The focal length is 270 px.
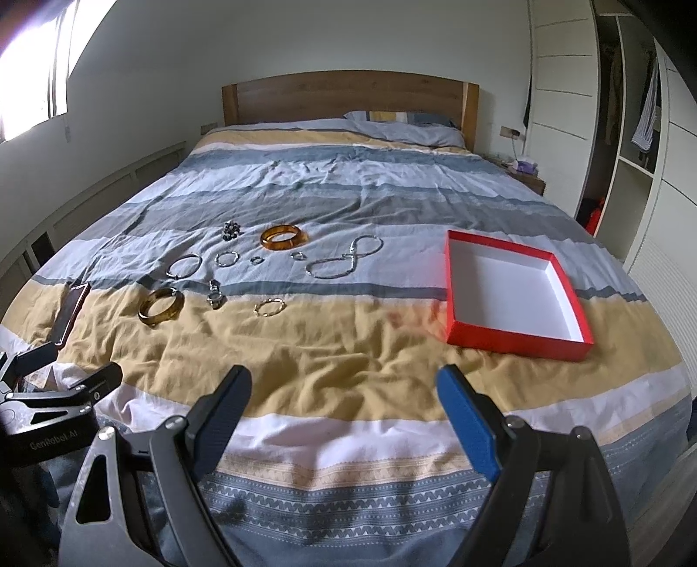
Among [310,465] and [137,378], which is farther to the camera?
[137,378]

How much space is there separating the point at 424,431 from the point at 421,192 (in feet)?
1.987

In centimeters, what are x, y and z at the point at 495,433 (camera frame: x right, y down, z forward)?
(4.6, 4.3, 6.4)

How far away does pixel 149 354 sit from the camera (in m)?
0.254

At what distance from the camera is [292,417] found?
0.689ft

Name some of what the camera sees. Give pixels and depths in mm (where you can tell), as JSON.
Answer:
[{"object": "red box", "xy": [518, 345], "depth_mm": 247}, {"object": "amber bangle", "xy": [283, 238]}, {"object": "silver chain", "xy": [343, 260]}]

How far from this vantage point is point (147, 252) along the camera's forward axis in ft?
1.425

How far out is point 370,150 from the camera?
1126mm

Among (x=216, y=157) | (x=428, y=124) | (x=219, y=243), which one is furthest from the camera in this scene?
(x=428, y=124)

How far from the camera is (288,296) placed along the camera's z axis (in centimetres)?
33.9

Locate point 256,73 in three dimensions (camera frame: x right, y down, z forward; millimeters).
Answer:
(-638, -1586, 1356)

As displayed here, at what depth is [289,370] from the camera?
0.250 metres

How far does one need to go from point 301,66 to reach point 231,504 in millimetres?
2114

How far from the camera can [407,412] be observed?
22.2 centimetres

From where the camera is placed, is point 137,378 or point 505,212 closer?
point 137,378

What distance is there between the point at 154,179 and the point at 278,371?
80.49 inches

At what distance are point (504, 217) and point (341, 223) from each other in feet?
1.300

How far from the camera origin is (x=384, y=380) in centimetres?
24.9
